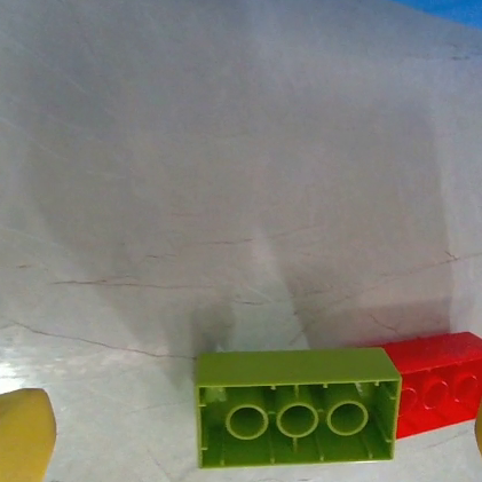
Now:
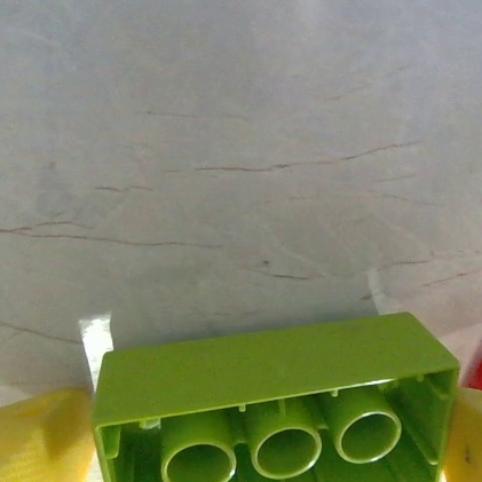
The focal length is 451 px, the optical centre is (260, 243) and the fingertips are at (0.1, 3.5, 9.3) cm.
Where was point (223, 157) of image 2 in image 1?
[216, 237]
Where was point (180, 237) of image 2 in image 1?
[190, 282]
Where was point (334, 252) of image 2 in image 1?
[277, 288]
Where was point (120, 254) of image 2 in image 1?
[156, 294]
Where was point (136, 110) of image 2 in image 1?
[172, 213]
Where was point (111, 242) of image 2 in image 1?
[151, 287]
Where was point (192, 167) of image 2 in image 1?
[199, 242]
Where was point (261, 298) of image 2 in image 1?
[234, 316]
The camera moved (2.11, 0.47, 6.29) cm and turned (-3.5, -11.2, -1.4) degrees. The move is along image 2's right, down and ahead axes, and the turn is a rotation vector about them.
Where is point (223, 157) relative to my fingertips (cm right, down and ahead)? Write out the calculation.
Match in image 1: (216, 237)
Lens distortion: small
With the camera's turn undone = (216, 237) rotated by (3.5, 11.2, 1.4) degrees = (305, 209)
Disparity in x = 305 − 223 = 82 px
Pixels from centre = 305 − 260 = 45 px
Depth = (focal length × move right − pixels from centre × move ahead) / disparity = (451 × 2.11 − 45 × 6.29) / 82 = (951.61 − 283.05) / 82 = 668.56 / 82 = 8.2 cm
Right of the camera = (x − centre x) × depth / focal length = (223 − 260) × 8.2 / 451 = -0.7 cm
Down from the camera = (y − centre y) × depth / focal length = (157 − 243) × 8.2 / 451 = -1.6 cm
From the fingertips = (right, down, depth) − fingertips = (-0.7, -1.6, 8.2) − (0.1, 3.5, 9.3) = (-0.8, -5.1, -1.1) cm
Between the fingers? no
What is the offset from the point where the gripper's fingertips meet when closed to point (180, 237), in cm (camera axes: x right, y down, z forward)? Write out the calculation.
Match in image 1: (190, 282)
Lens distortion: small
With the camera's turn undone = (190, 282) rotated by (3.5, 11.2, 1.4) degrees = (278, 253)
Disparity in x = 278 − 180 = 98 px
Pixels from centre = 278 − 260 = 18 px
Depth = (focal length × move right − pixels from centre × move ahead) / disparity = (451 × 2.11 − 18 × 6.29) / 98 = (951.61 − 113.22) / 98 = 838.39 / 98 = 8.6 cm
Right of the camera = (x − centre x) × depth / focal length = (180 − 260) × 8.6 / 451 = -1.5 cm
Down from the camera = (y − centre y) × depth / focal length = (237 − 243) × 8.6 / 451 = -0.1 cm
From the fingertips = (right, down, depth) − fingertips = (-1.5, -0.1, 8.6) − (0.1, 3.5, 9.3) = (-1.6, -3.6, -0.7) cm
Between the fingers? no
